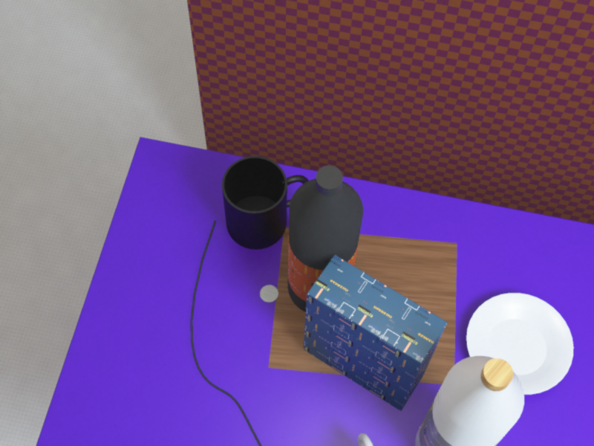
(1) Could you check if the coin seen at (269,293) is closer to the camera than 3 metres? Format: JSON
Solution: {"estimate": true}
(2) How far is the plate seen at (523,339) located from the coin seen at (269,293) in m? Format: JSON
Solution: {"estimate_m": 0.35}
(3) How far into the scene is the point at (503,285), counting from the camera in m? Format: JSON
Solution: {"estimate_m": 1.33}
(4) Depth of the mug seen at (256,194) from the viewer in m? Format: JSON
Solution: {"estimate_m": 1.38}
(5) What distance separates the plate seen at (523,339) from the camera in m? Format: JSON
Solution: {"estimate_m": 1.29}
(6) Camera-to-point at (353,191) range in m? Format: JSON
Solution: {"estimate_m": 1.11}
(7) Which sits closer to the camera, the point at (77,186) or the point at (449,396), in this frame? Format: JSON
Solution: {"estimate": "point at (449,396)"}
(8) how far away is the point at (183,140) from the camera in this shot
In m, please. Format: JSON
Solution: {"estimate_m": 2.18}
